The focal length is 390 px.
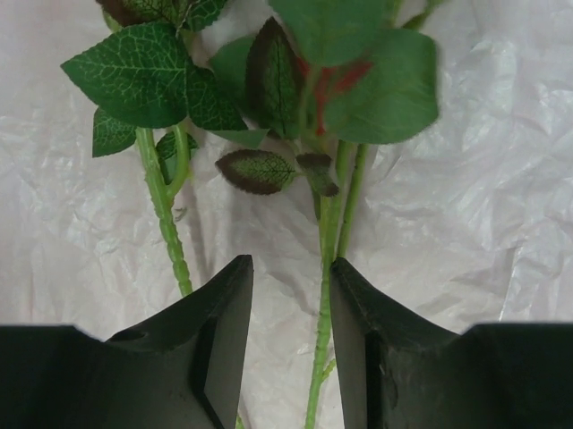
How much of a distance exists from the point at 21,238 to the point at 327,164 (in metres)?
0.14

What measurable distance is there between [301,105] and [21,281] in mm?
164

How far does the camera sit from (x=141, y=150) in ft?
0.43

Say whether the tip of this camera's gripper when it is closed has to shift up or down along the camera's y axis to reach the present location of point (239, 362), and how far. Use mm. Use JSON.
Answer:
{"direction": "down", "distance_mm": 23}

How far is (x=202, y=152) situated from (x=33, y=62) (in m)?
0.07

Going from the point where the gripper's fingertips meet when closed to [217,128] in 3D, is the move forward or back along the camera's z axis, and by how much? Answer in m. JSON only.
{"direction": "back", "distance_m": 0.020}

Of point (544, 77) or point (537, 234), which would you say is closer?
point (544, 77)

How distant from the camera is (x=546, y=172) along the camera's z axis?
132 mm

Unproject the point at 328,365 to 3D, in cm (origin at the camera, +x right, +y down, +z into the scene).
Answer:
(2.0, 7.2, 18.3)

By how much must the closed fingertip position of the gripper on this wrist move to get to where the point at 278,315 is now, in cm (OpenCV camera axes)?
(-0.4, 2.7, 2.8)

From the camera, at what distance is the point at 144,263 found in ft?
0.57

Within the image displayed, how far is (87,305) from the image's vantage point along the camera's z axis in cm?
19.0

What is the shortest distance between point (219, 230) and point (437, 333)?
107 mm

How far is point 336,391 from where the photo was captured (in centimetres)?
19.2

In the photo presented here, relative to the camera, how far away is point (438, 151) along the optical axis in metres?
0.14

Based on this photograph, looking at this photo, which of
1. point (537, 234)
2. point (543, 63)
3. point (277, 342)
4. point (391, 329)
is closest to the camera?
point (391, 329)

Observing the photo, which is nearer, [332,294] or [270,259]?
[332,294]

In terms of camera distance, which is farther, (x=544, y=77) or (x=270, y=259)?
(x=270, y=259)

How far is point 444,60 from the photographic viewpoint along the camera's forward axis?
0.12 meters

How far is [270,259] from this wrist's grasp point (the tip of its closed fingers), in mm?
18

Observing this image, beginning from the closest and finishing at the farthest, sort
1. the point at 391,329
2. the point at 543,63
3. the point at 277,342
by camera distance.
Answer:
the point at 391,329 → the point at 543,63 → the point at 277,342

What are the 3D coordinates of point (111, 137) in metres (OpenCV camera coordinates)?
(-0.061, -0.027, 0.137)

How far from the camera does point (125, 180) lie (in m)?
0.16

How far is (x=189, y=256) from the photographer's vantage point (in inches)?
6.71

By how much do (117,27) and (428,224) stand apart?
4.86 inches

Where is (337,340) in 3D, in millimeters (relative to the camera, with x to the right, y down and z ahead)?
(15, 37, 112)

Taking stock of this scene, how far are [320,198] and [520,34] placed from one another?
0.08 meters
